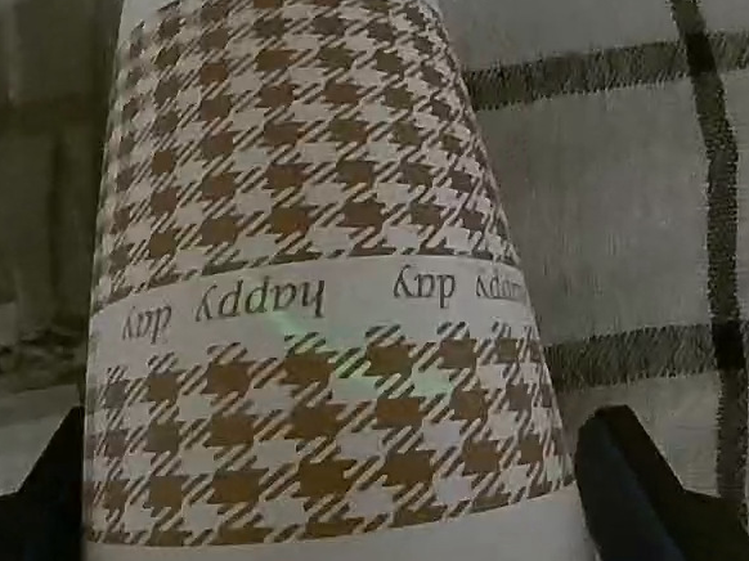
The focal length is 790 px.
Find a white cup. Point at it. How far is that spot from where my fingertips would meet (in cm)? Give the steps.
Where the fingertips would meet: pixel (354, 430), depth ≈ 12.9 cm
White cup: pixel (332, 493), depth ≈ 7.2 cm
Ahead = object depth - fingertip depth = 7.2 - 12.9 = -5.7 cm
Right of the fingertips ≈ -0.3 cm
Down from the fingertips ≈ -1.0 cm
Straight-line distance = √(ahead² + right² + down²) = √((-5.7)² + (-0.3)² + (-1.0)²) = 5.8 cm
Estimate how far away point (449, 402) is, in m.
0.079
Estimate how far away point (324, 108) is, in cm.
8.9
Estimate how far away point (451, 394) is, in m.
0.079
